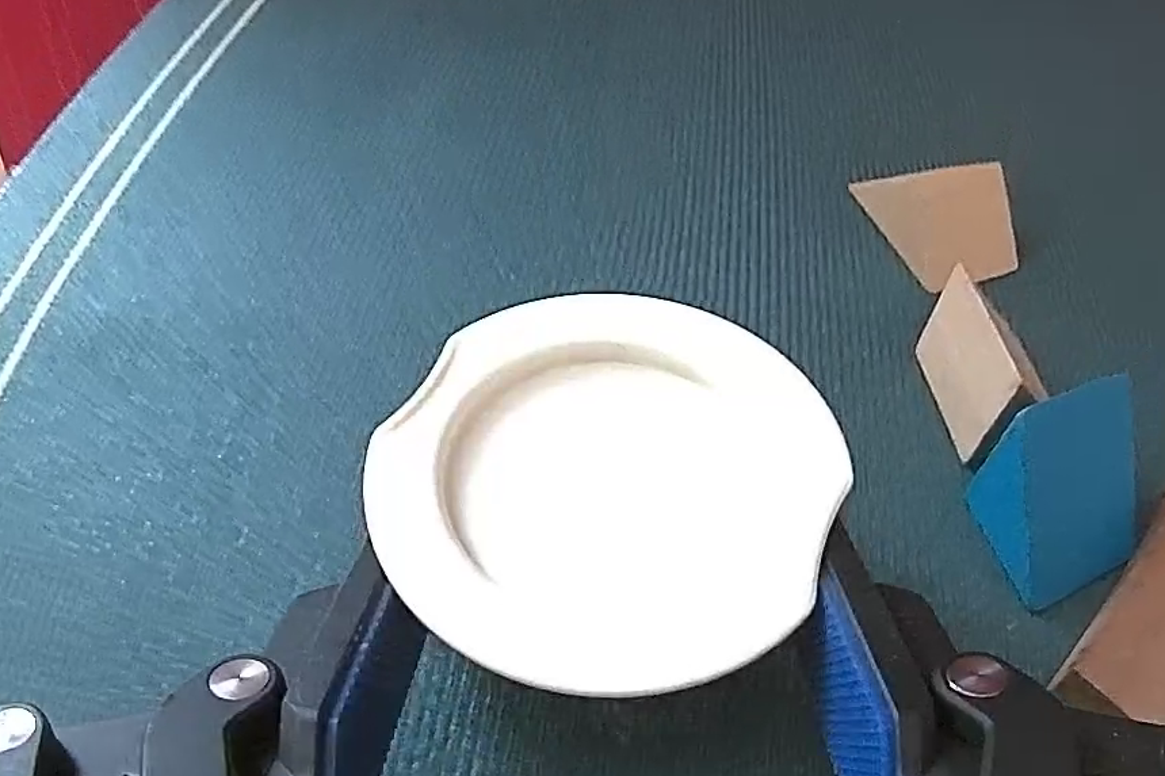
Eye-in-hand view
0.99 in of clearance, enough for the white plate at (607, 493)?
no
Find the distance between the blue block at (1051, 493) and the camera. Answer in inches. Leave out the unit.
5.1
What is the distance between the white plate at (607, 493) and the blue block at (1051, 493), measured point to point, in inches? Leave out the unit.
3.1
